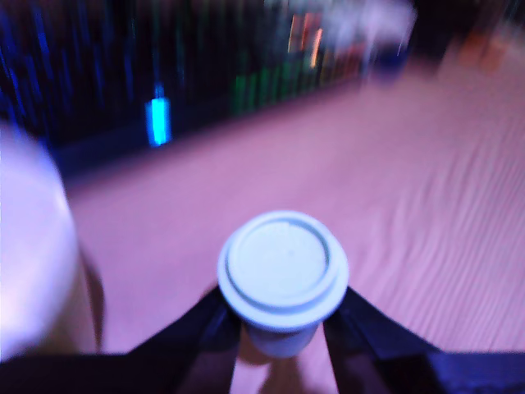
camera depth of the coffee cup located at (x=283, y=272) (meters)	0.10
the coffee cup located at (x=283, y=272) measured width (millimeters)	33
